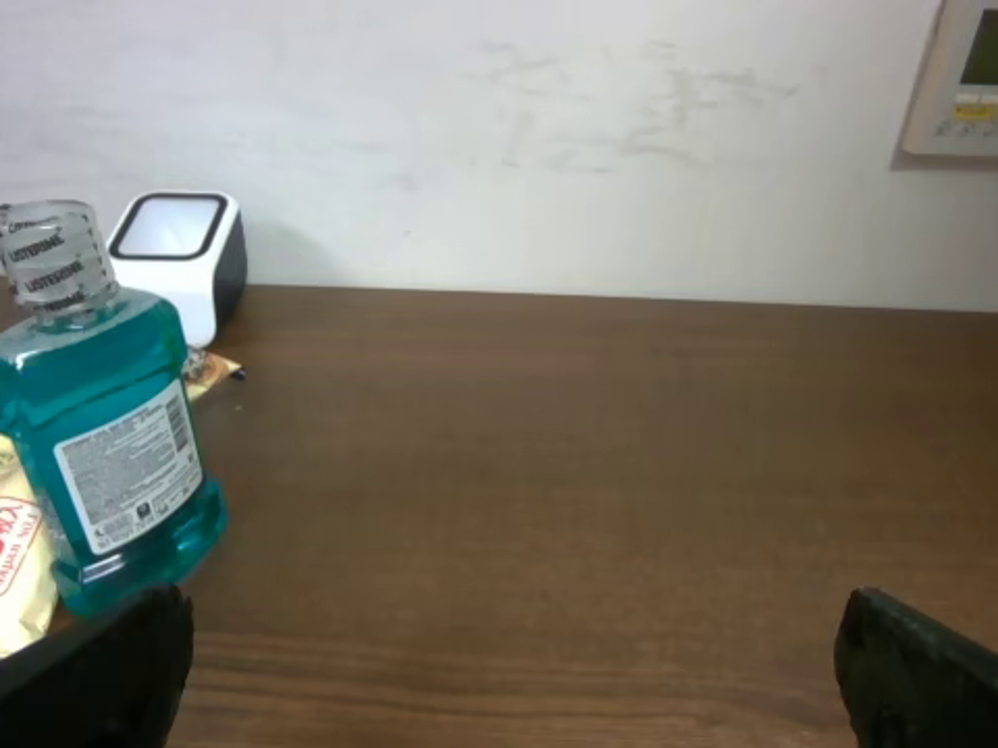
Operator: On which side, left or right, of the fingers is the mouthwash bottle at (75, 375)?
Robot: left
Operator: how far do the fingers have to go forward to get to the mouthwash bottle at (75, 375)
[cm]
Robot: 15.1 centimeters
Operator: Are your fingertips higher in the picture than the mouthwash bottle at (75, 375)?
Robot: no
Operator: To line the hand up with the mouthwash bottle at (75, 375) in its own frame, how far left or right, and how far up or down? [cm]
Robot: left: 16.1 centimeters and down: 3.2 centimeters
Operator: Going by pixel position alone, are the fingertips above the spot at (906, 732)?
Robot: yes
